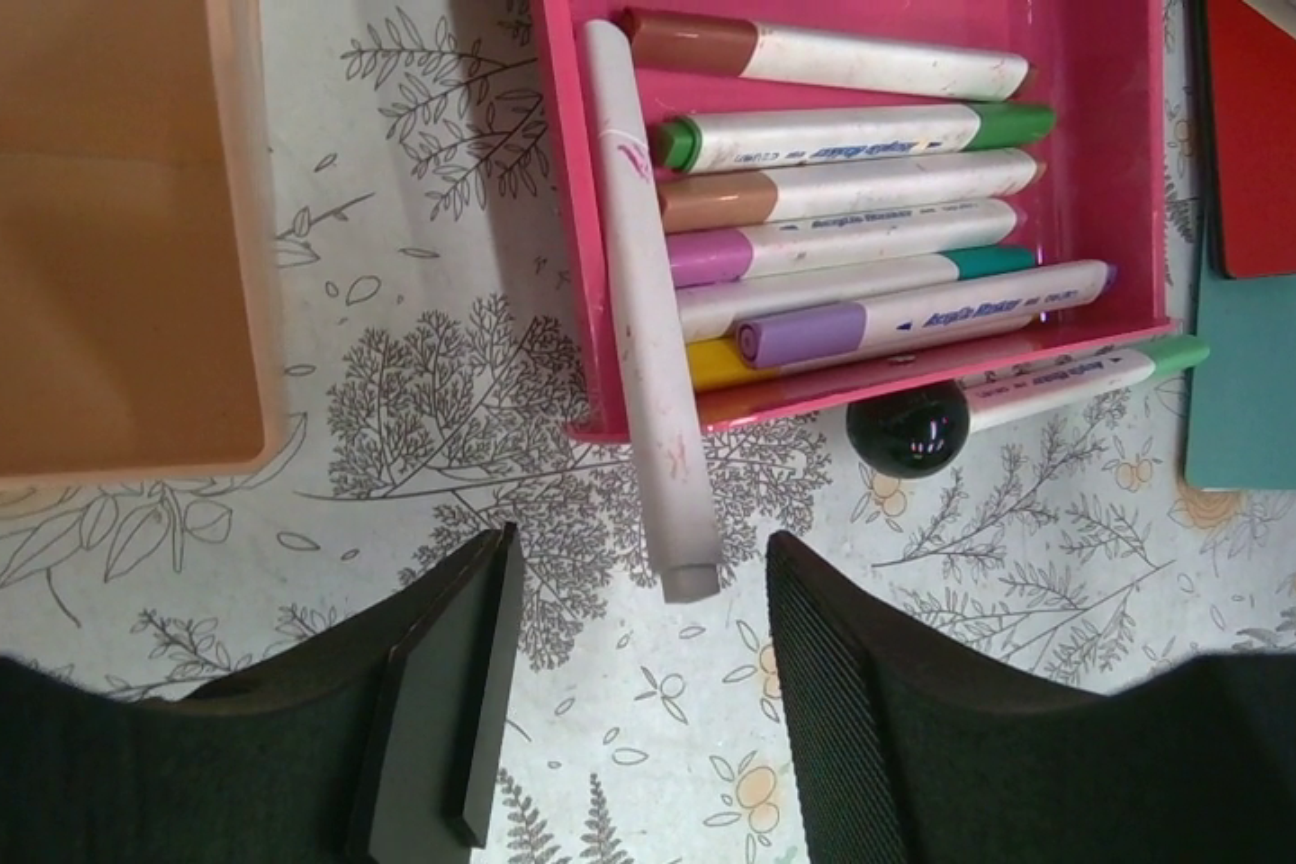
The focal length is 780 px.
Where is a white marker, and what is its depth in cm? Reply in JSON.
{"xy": [681, 522], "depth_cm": 13.2}
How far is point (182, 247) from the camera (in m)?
0.154
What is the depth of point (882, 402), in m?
0.191
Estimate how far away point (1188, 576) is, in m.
0.285
